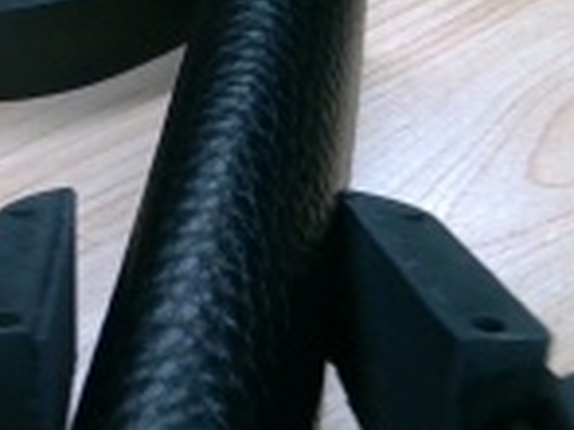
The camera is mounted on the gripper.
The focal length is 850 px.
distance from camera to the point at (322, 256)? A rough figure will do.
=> About 4 in from the camera.
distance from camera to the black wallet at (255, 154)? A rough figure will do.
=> About 4 in from the camera.
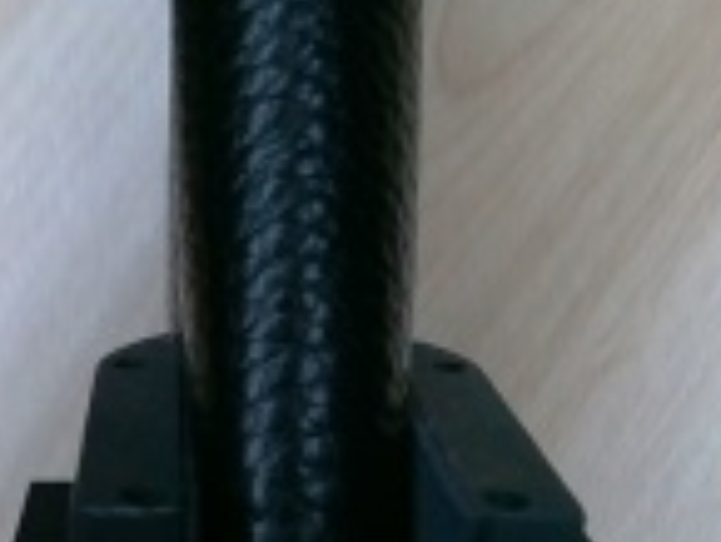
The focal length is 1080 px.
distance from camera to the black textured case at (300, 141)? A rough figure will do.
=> About 4 in from the camera.
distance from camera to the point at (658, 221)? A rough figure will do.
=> About 7 in from the camera.
